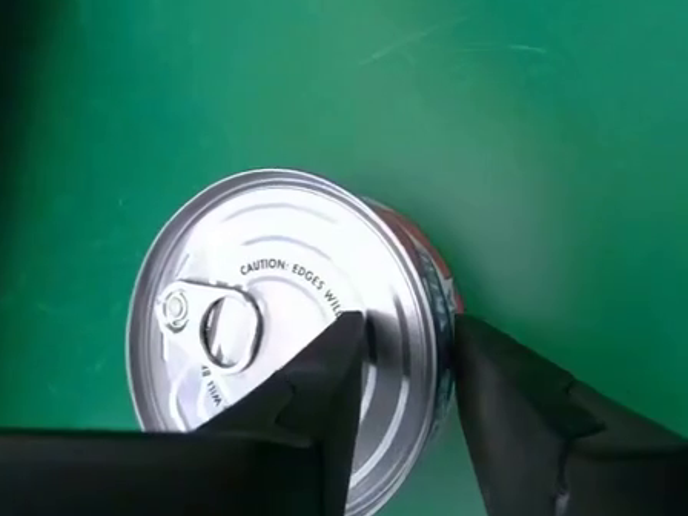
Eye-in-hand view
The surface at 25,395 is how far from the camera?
It's 0.195 m away.
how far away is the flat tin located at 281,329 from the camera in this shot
Roughly 0.114 m from the viewpoint.
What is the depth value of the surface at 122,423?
Its depth is about 0.172 m.
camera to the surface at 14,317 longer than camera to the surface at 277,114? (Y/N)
Y
